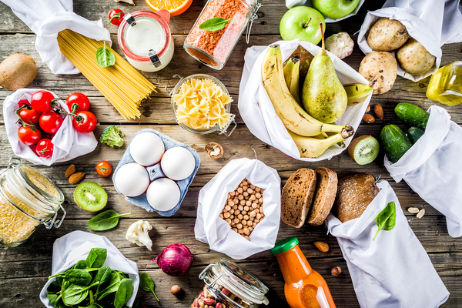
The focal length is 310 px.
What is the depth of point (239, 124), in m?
0.468
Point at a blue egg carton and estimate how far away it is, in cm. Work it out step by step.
Location: (158, 173)
Opposite edges: (144, 209), (172, 138)
Span in the image = sqrt((172 - 144)^2 + (209 - 138)^2) = 76 px
Real span: about 10.1 cm
Distance from the camera = focal length * real span / span in the image = 310 * 10.1 / 76 = 41.2 cm
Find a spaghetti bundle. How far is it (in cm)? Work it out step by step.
Location: (107, 77)
Opposite edges: (59, 32), (140, 102)
Span in the image = sqrt((140 - 59)^2 + (102 - 32)^2) = 107 px
Real span: about 15.2 cm
Distance from the camera = focal length * real span / span in the image = 310 * 15.2 / 107 = 44.0 cm
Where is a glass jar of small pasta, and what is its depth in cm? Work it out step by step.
Location: (202, 105)
Opposite edges: (175, 75), (232, 131)
Span in the image = sqrt((232 - 175)^2 + (131 - 75)^2) = 80 px
Real span: about 10.6 cm
Distance from the camera = focal length * real span / span in the image = 310 * 10.6 / 80 = 41.1 cm
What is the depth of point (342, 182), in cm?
45.8
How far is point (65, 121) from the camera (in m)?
0.420
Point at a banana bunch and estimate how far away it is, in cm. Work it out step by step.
Location: (293, 110)
Opposite edges: (264, 55), (324, 150)
Span in the image = sqrt((324 - 264)^2 + (150 - 55)^2) = 112 px
Real span: about 14.6 cm
Distance from the camera = focal length * real span / span in the image = 310 * 14.6 / 112 = 40.4 cm
